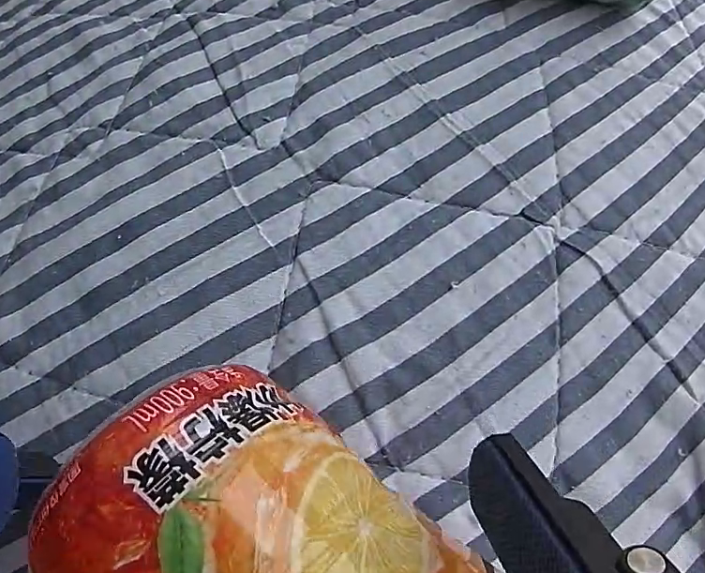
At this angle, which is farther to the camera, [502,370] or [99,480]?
[502,370]

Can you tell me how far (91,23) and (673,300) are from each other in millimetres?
334

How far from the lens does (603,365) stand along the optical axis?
20.4 centimetres

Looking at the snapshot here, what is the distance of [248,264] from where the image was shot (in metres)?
0.221

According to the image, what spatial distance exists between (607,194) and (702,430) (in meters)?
0.107

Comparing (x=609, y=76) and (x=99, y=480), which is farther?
(x=609, y=76)

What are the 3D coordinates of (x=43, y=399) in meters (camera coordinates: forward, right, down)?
(0.195, -0.115, 0.044)

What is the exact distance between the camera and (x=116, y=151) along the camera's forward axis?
24.8 cm

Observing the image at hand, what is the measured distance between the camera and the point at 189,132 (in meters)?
0.253

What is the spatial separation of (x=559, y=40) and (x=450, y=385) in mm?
202

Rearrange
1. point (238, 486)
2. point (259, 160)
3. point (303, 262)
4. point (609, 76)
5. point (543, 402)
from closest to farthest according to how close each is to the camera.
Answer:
point (238, 486)
point (543, 402)
point (303, 262)
point (259, 160)
point (609, 76)

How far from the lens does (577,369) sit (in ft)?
0.667

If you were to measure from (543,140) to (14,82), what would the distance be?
0.925 feet

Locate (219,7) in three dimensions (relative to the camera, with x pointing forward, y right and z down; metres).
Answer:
(0.293, -0.069, -0.157)

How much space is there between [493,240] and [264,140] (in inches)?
4.22

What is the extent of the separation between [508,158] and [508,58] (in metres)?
0.068

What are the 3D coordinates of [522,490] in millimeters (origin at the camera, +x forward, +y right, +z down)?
(99, 32, 37)

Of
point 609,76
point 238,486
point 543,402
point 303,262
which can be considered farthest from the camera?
point 609,76

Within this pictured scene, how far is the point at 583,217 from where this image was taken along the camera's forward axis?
23.3 cm

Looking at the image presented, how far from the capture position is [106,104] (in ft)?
0.859

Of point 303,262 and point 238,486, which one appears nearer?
point 238,486

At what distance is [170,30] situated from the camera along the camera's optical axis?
11.25 inches

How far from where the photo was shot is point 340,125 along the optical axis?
25.3 centimetres
